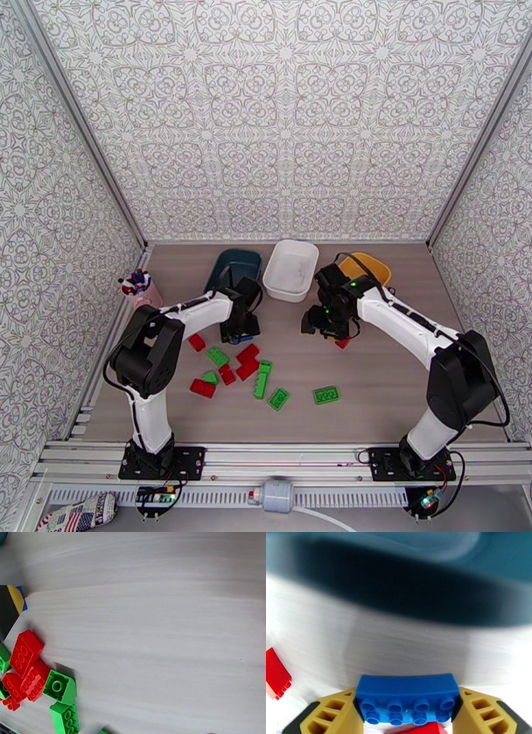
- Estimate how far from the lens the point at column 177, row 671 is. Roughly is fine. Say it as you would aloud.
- Seven inches.
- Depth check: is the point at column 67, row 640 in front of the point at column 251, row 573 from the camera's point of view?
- Nope.
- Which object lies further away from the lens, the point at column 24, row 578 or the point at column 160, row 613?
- The point at column 24, row 578.
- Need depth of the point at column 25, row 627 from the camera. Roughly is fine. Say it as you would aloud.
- Ten inches.
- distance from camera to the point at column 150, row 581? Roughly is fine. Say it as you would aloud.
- Seven inches.
